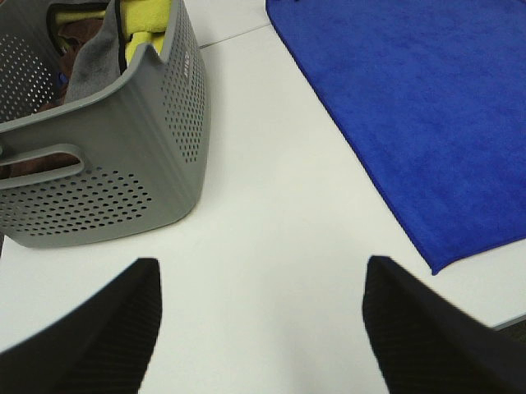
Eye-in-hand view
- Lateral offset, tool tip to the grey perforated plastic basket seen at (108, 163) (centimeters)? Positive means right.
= -13
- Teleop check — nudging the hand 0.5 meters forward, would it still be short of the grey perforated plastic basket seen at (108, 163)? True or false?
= false
